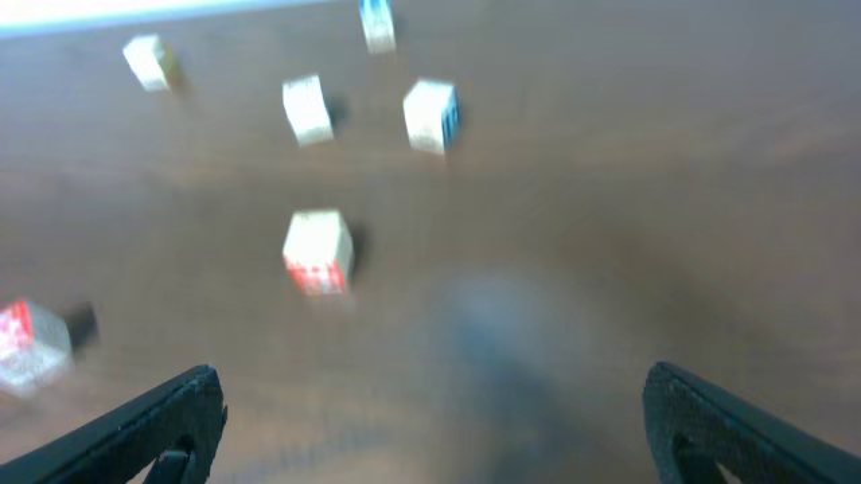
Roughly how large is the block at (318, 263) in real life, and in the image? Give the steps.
Physical size ≈ 4.9 cm
Endpoints: (315, 211), (320, 293)
Apparent size = √((320 - 315)² + (293 - 211)²) = 82 px
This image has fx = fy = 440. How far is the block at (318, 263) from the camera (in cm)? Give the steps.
Depth = focal length · physical size / apparent size = 440 · 4.9 / 82 = 26.3 cm
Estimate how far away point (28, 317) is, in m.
0.239
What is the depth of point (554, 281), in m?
0.244
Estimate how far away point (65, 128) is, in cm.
42.3
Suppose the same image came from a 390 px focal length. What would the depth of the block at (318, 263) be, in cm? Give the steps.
Depth = focal length · physical size / apparent size = 390 · 4.9 / 82 = 23.3 cm
